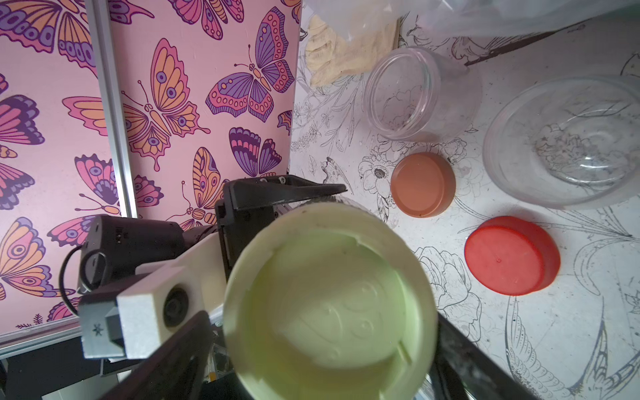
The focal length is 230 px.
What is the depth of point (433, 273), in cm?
31.2
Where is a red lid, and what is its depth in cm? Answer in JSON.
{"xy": [512, 254], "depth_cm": 21.3}
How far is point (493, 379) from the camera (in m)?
0.061
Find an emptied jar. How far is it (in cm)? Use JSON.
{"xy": [423, 92], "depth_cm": 19.8}
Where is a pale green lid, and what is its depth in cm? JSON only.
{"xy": [332, 314], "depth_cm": 8.5}
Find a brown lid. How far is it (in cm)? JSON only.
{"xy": [423, 178], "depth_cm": 29.4}
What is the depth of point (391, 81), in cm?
22.8
